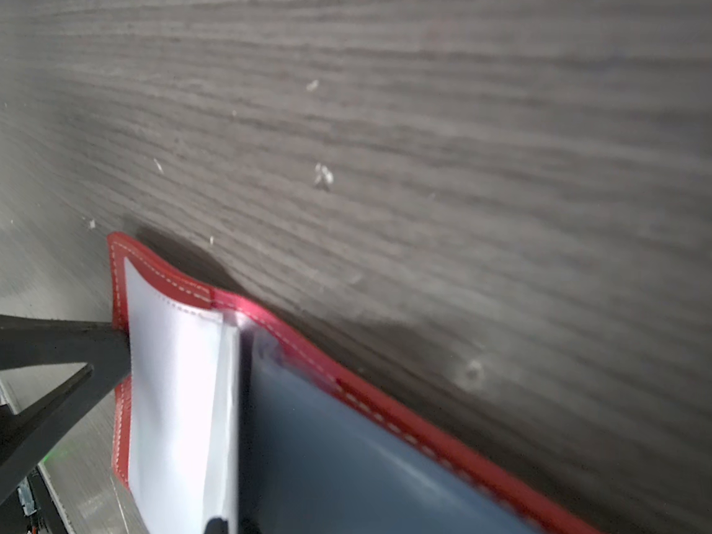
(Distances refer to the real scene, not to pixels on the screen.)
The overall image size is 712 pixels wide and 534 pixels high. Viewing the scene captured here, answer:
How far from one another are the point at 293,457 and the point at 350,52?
7.9cm

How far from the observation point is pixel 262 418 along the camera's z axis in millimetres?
99

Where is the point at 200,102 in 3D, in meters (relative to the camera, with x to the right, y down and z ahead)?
(-0.037, -0.037, 0.096)

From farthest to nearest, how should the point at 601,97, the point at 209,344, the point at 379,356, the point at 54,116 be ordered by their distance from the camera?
the point at 54,116
the point at 209,344
the point at 379,356
the point at 601,97

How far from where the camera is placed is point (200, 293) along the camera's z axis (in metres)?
0.10

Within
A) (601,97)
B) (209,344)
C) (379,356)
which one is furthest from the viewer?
(209,344)

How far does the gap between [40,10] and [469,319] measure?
0.599 feet

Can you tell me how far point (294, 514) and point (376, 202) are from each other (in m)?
0.07

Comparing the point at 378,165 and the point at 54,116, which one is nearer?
the point at 378,165

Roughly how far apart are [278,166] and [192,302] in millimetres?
46

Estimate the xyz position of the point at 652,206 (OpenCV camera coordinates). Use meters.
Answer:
(0.031, -0.006, 0.057)

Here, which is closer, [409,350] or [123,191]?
[409,350]

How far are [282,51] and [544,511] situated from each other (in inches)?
3.27

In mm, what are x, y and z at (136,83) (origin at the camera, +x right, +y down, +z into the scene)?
(-62, -49, 110)

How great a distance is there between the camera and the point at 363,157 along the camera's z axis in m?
0.07

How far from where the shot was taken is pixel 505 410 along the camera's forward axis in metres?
0.07

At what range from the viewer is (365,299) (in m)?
0.08

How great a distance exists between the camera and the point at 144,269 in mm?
118

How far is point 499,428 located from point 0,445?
15.0 cm

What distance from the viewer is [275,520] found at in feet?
0.33

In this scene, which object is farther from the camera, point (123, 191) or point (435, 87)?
point (123, 191)

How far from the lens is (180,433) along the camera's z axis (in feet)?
0.40

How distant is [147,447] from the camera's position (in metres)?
0.13
